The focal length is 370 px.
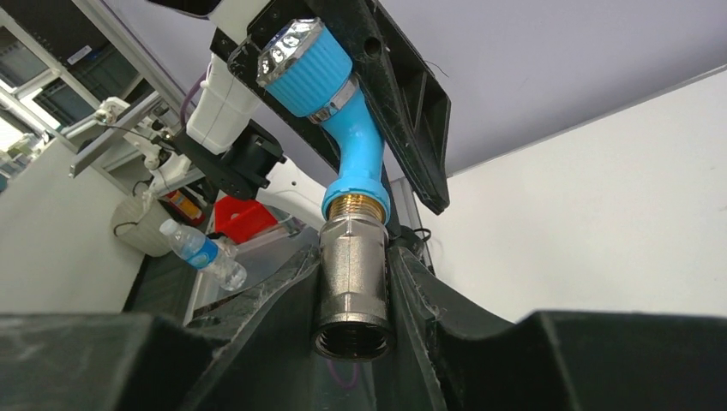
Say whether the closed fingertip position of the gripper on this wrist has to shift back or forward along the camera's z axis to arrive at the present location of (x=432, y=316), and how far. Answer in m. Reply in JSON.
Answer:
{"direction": "back", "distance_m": 0.075}

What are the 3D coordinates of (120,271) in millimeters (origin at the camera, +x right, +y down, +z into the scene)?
(-1522, 426, 2319)

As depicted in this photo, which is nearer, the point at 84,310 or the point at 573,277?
the point at 573,277

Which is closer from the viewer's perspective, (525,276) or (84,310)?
(525,276)

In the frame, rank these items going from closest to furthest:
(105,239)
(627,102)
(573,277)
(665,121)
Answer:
(573,277) → (665,121) → (627,102) → (105,239)

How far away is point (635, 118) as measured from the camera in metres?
0.670

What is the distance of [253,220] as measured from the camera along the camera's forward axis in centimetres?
89.4

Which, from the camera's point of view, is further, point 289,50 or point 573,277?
point 573,277

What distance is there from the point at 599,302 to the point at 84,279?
8.244 ft

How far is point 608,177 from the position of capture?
618mm

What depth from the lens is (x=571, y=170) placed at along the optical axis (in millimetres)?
659

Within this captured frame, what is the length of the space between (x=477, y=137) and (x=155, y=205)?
90.52 inches

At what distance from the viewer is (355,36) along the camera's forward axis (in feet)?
0.534

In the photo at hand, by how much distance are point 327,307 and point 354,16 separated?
12.4 cm

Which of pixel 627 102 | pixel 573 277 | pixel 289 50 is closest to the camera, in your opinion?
pixel 289 50

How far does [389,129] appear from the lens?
16.9 cm

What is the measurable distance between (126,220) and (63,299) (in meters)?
0.573

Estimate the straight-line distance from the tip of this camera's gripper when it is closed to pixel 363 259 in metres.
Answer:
0.027

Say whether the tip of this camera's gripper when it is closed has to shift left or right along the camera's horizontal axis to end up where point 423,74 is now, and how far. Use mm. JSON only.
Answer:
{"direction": "right", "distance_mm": 36}

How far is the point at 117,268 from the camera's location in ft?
7.574

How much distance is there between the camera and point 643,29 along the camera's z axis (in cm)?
63.7

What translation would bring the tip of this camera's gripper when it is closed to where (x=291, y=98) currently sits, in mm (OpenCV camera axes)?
(-26, -62, 5)

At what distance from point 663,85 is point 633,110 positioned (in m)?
0.102

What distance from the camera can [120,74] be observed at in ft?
6.891

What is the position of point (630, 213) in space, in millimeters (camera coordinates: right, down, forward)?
(414, 15, 562)

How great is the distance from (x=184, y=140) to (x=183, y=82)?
22.1 cm

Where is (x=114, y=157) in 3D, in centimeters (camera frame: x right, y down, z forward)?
(-158.0, -29.5, 235.0)
